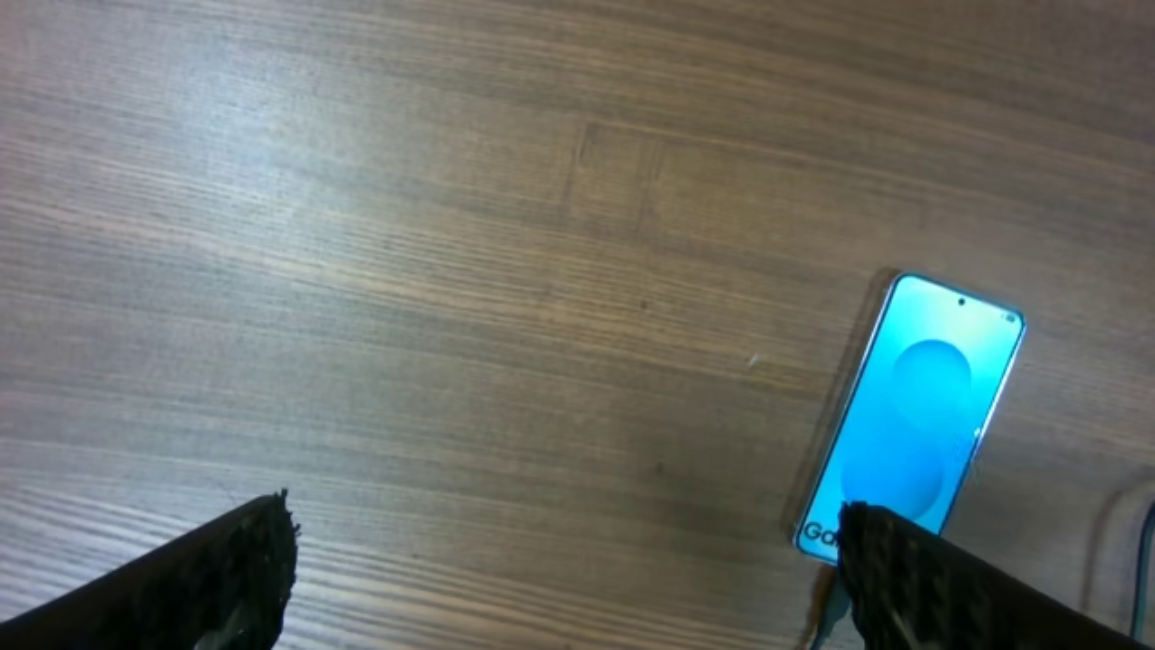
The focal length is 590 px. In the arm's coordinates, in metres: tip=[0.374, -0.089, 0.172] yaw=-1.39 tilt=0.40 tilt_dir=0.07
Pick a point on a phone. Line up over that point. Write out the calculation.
Phone: pixel (941, 352)
Going straight down, the gripper lands at: (558, 373)
Offset right in the picture ≈ 0.185 m
Offset up in the picture ≈ 0.012 m
Picture right, in the arm's axes = (cos(yaw), sin(yaw)) = (cos(-1.39), sin(-1.39)) = (0.180, -0.984)
Picture up, in the arm's axes = (-sin(yaw), cos(yaw)) = (0.984, 0.180)
Move = offset right × picture right + offset up × picture up = 0.185 × (0.180, -0.984) + 0.012 × (0.984, 0.180) = (0.045, -0.180) m
Target = tip + move = (0.374, -0.089) + (0.045, -0.180) = (0.419, -0.269) m
Distance to move = √(0.045² + (-0.180)²) = 0.186 m
Lined up before the move (within 0.02 m)? 0.186 ≥ 0.02, so no
